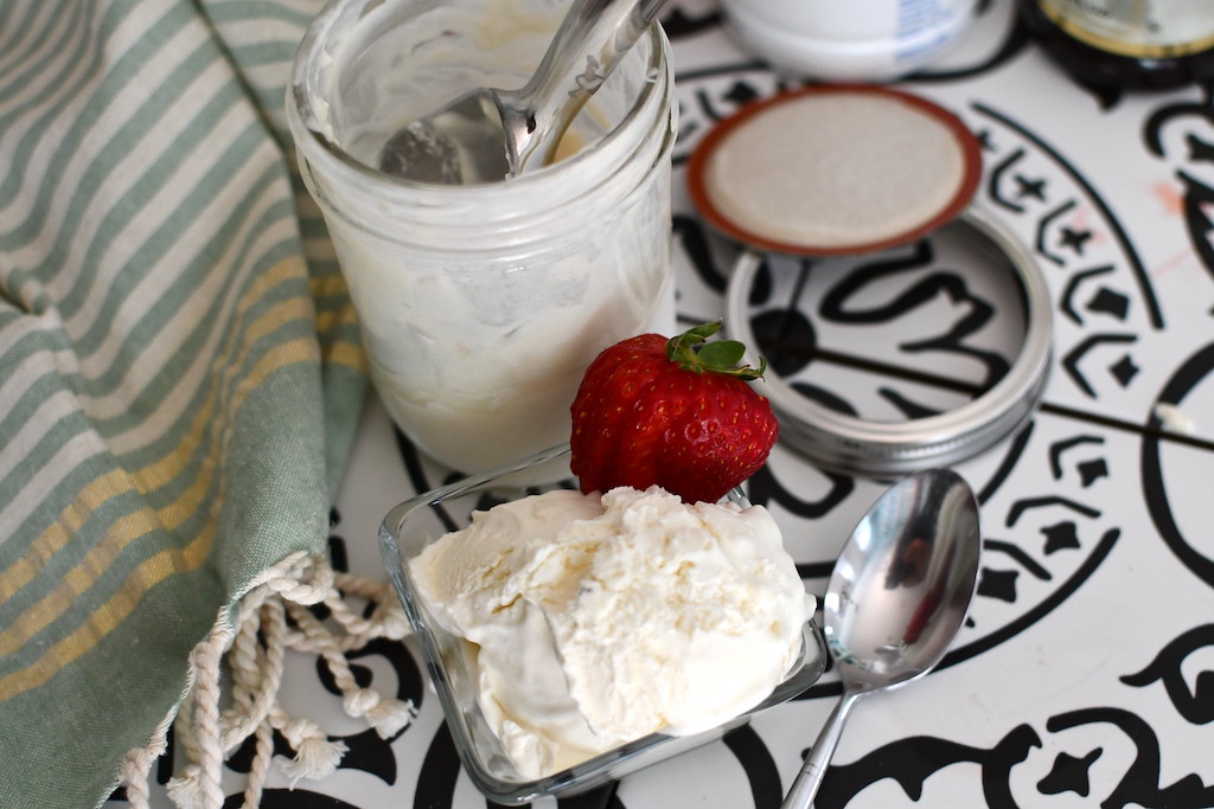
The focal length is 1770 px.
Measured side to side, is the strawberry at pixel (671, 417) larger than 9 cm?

no

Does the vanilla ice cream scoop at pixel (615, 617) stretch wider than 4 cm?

yes

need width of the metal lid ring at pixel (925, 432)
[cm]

7.4 cm

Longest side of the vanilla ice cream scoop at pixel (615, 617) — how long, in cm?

8.2 cm

